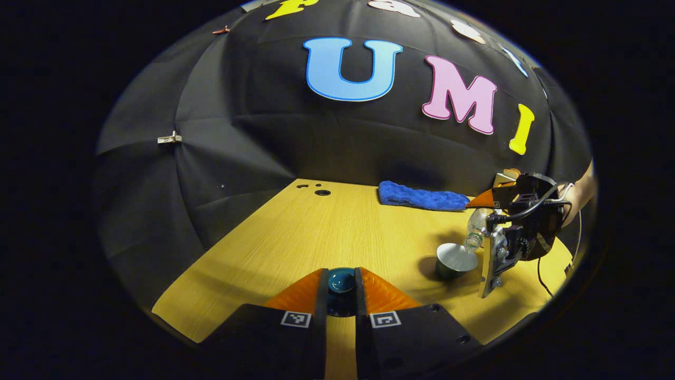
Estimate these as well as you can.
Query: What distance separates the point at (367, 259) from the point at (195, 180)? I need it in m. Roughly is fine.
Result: roughly 0.62 meters
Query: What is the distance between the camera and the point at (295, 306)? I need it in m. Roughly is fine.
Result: roughly 0.08 meters
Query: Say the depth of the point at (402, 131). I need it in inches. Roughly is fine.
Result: roughly 20 inches
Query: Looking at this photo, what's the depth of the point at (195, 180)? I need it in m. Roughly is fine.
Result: roughly 0.45 meters
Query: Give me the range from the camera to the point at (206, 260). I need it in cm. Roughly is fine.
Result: roughly 20 centimeters
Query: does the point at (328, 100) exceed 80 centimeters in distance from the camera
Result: no
